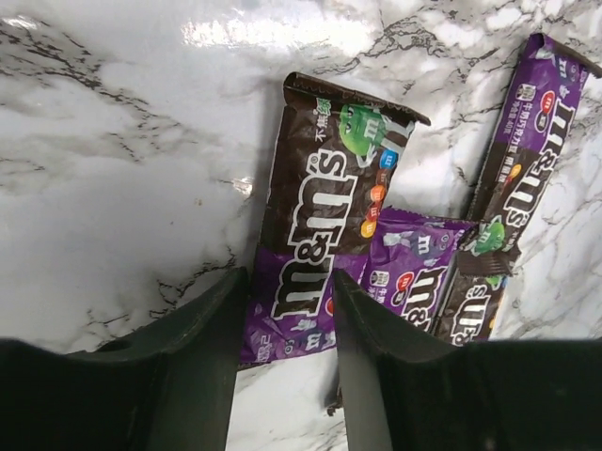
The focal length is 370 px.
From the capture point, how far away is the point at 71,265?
0.119 m

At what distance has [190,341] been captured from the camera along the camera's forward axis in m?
0.076

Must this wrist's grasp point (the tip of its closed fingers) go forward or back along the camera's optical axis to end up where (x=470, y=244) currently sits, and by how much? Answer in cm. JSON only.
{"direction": "forward", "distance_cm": 5.1}

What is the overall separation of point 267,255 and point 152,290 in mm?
44

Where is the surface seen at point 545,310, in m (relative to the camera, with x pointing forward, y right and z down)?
(0.326, 0.216, 0.072)

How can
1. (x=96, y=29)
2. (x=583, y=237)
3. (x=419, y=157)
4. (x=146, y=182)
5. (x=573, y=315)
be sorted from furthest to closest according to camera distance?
(x=573, y=315) > (x=583, y=237) > (x=419, y=157) > (x=146, y=182) > (x=96, y=29)

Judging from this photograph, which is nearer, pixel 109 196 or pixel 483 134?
pixel 109 196

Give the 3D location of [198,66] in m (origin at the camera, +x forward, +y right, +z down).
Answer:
(0.116, -0.033, -0.052)

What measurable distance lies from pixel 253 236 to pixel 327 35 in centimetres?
8.1

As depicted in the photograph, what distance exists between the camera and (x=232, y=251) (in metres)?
0.147

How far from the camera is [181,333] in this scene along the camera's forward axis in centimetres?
8.3

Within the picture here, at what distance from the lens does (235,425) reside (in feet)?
0.603

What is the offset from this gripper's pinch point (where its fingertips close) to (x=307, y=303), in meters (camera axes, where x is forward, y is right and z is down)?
(0.007, 0.008, 0.012)

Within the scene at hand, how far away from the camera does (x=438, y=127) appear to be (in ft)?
0.582

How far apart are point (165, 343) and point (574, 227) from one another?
33.0 cm

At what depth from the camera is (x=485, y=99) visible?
0.187m

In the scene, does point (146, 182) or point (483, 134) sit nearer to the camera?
point (146, 182)

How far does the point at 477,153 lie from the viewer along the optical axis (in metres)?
0.199

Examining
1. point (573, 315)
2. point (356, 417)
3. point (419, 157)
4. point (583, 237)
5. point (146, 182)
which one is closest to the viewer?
point (356, 417)

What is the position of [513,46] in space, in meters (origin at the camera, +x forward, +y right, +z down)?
(0.182, 0.105, -0.092)

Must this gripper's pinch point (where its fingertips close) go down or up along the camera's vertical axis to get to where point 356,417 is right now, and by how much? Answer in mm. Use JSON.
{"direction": "down", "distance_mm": 19}

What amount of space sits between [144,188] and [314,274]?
72 mm

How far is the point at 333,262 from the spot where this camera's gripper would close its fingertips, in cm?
2.0

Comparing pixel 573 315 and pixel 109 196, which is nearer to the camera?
pixel 109 196

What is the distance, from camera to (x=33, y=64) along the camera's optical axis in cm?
9.6

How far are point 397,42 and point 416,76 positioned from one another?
0.71 inches
